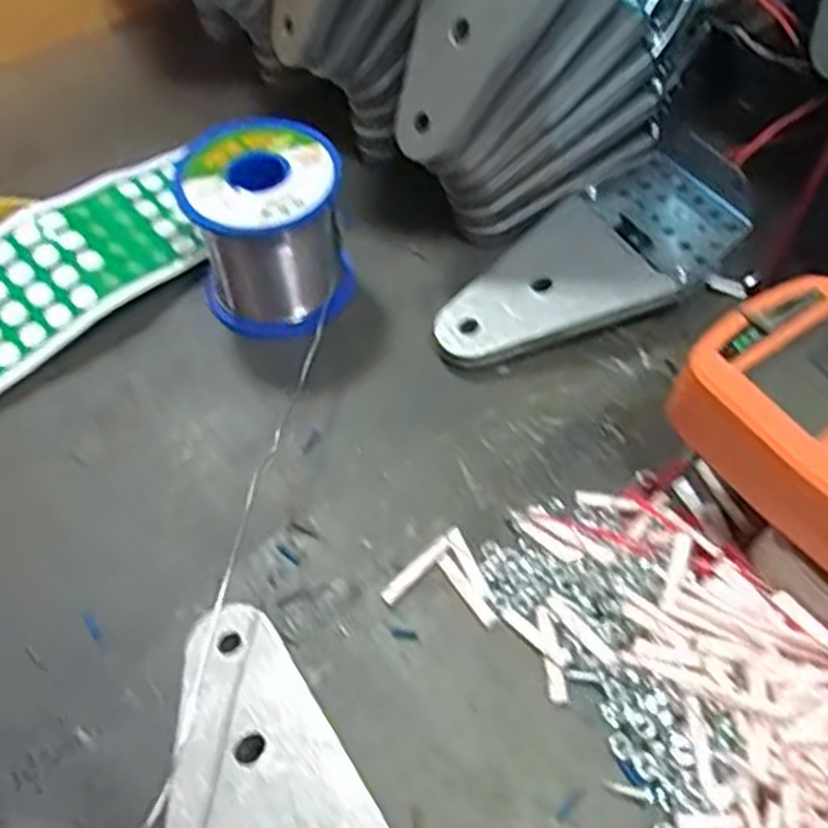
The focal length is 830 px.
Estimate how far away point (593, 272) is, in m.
0.34
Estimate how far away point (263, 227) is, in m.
0.32
